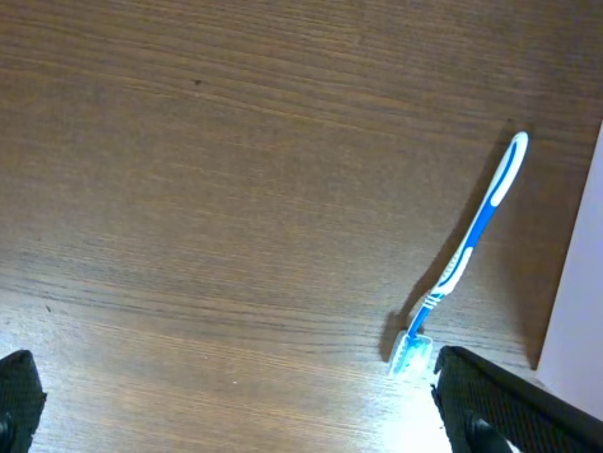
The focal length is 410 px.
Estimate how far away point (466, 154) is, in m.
0.274
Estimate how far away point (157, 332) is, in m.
0.319
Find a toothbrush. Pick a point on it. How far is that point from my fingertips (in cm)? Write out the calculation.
Where the fingertips would meet: pixel (239, 371), depth ≈ 9.5 cm
Toothbrush: pixel (412, 350), depth ≈ 30.1 cm
Forward = object depth - fingertip depth = 30.1 - 9.5 = 20.6 cm
Right of the fingertips ≈ 12.5 cm
Down from the fingertips ≈ 5.8 cm
Straight-line distance = √(forward² + right² + down²) = √(20.6² + 12.5² + 5.8²) = 24.8 cm
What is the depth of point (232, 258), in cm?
30.1
